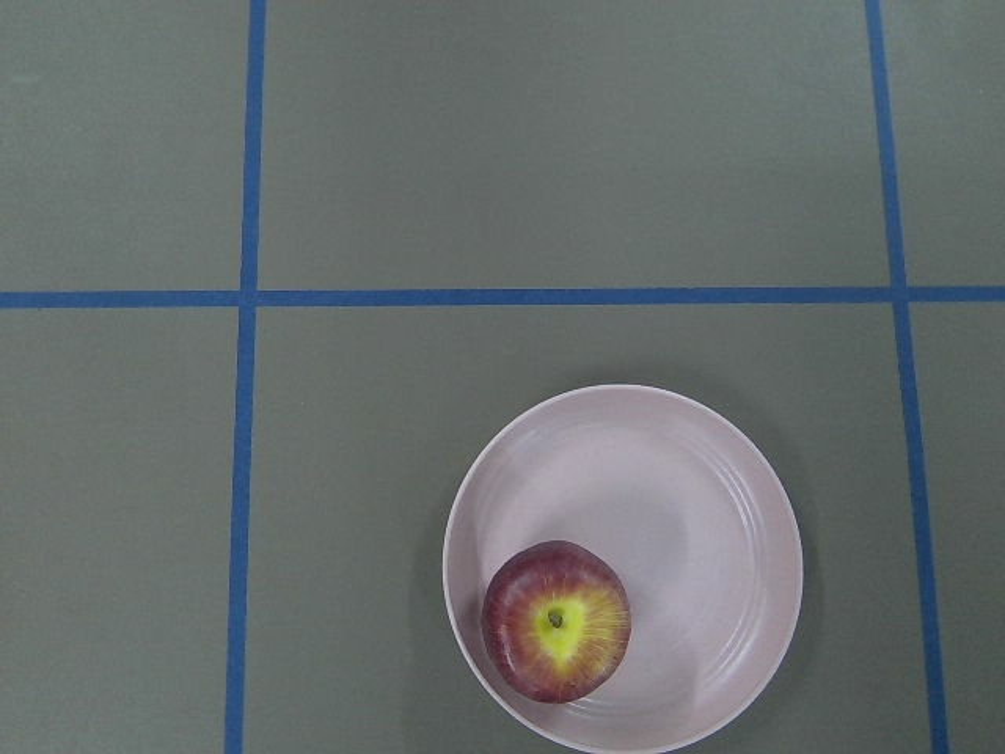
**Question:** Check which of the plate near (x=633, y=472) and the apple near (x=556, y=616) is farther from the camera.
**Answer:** The plate lies farther out.

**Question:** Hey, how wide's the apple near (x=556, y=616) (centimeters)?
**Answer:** roughly 7.4 centimeters

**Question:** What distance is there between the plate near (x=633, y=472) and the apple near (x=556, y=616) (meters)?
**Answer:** Roughly 0.109 meters.

